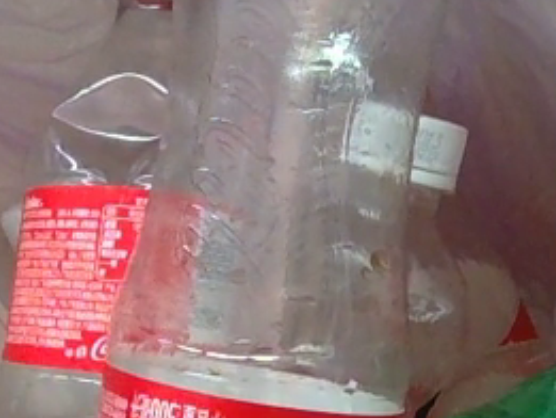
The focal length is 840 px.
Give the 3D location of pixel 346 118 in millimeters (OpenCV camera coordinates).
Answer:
(14, -19, 173)

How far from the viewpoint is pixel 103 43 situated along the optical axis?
24.8 centimetres

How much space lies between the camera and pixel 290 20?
17.2cm

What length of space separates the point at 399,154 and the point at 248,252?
41 millimetres

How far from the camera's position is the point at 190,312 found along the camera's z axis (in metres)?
0.161

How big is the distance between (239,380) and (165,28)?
0.124 metres

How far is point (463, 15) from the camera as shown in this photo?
8.37 inches

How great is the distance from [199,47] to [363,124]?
3.8cm

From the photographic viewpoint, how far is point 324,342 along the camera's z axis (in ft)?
0.525

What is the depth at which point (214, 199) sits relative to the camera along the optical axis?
0.168m

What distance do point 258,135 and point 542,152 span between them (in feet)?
0.331

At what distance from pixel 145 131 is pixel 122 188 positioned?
0.061ft

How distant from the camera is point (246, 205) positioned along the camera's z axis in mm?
167

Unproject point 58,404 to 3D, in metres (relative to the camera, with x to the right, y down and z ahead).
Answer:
(-0.055, 0.048, 0.205)

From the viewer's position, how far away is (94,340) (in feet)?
0.670

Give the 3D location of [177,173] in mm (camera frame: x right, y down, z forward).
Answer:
(-21, -7, 175)

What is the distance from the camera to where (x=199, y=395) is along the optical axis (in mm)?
153

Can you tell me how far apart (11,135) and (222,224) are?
152mm
